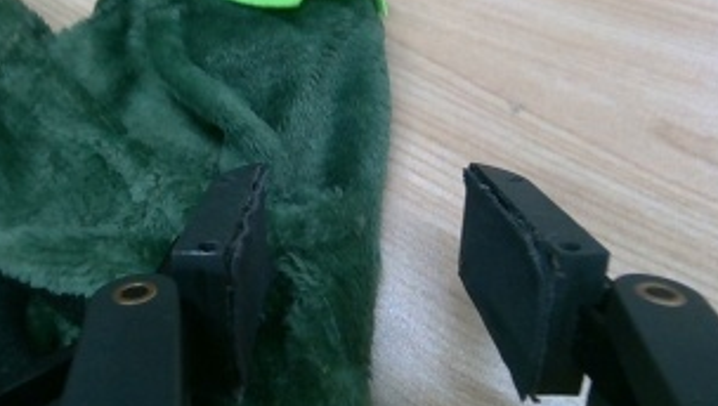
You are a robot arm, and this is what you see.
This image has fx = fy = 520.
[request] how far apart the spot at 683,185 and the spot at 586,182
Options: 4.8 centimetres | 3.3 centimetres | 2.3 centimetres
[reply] 2.3 centimetres
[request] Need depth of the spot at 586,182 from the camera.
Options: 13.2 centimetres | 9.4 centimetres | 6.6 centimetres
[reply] 13.2 centimetres
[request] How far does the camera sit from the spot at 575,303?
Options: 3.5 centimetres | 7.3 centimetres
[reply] 7.3 centimetres
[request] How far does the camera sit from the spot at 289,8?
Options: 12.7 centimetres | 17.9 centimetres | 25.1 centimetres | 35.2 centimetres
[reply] 12.7 centimetres
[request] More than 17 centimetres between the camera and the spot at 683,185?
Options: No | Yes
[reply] No
